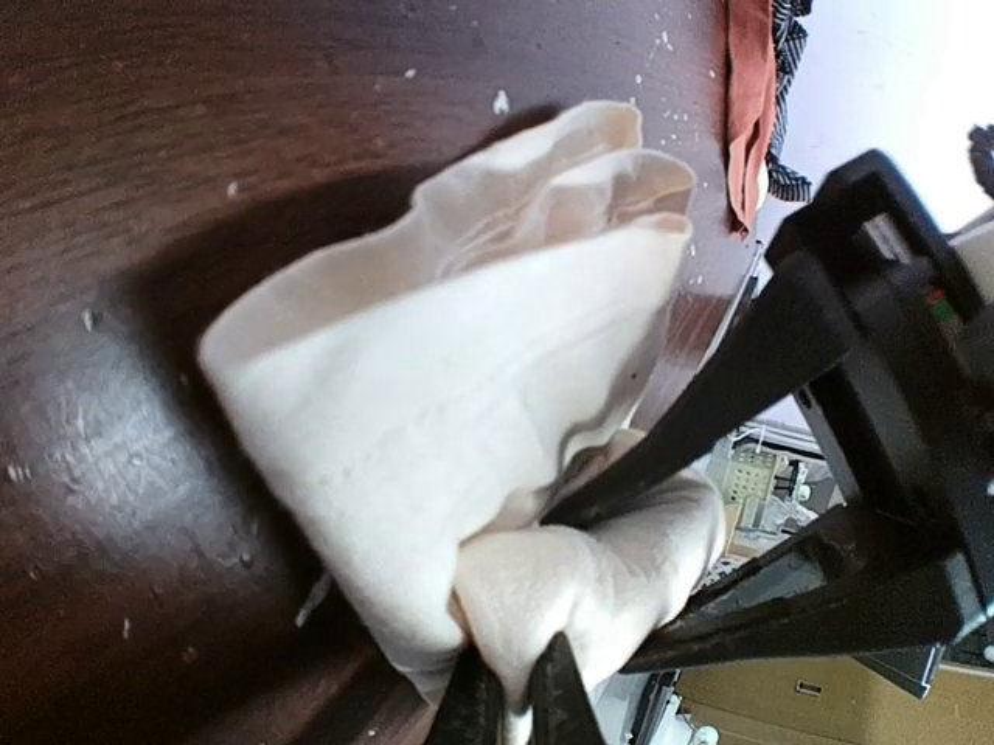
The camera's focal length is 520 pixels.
The planar move that aligns the end effector with the orange garment seen at (754, 76) is 15 centimeters to the right and 15 centimeters up.
The orange garment seen at (754, 76) appears at a camera distance of 27 centimeters.
